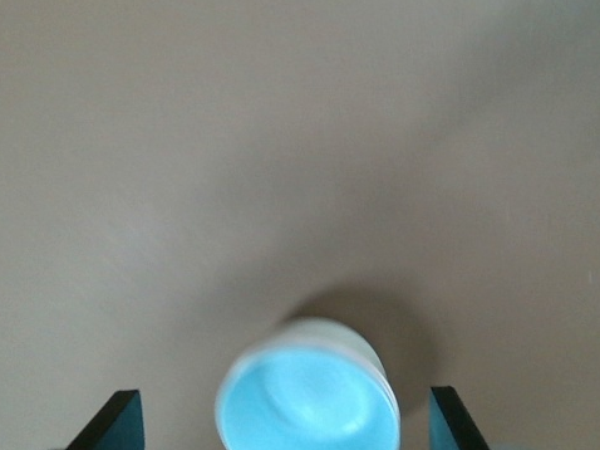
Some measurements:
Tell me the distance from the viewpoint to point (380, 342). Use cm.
About 35.7cm

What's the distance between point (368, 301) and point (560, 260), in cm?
About 13.1cm

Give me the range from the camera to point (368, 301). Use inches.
About 13.7in

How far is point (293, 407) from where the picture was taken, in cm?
About 35.8cm

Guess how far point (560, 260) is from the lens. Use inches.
About 12.3in

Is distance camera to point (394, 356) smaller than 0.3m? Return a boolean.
False

